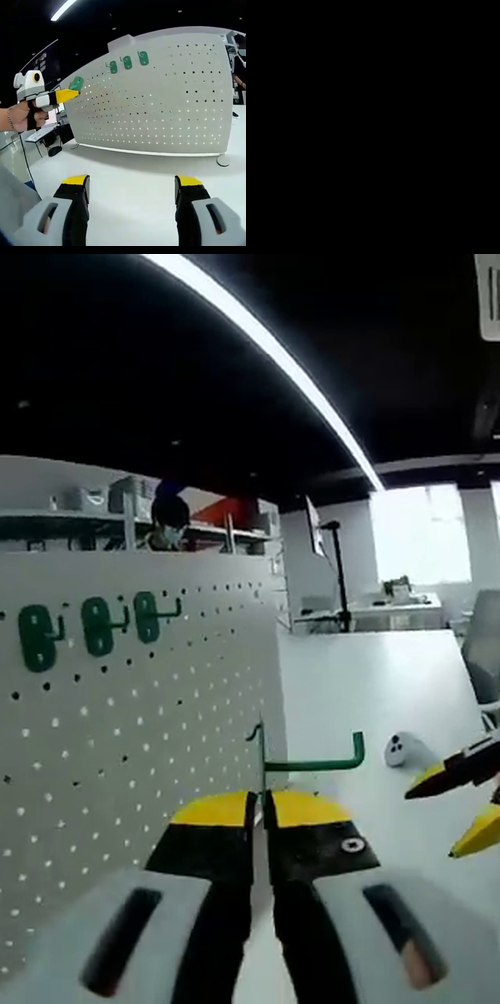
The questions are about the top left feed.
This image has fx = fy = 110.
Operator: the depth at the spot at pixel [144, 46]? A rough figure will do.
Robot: ~25 cm
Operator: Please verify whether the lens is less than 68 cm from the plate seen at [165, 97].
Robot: yes
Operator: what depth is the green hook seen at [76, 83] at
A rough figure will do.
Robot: ~20 cm
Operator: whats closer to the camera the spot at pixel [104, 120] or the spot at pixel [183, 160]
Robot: the spot at pixel [183, 160]
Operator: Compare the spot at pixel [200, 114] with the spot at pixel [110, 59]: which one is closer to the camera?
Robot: the spot at pixel [200, 114]
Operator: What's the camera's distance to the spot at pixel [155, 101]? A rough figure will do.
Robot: ~30 cm
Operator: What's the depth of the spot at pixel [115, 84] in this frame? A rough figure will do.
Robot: ~34 cm
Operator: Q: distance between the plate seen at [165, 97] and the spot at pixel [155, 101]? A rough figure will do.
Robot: ~3 cm
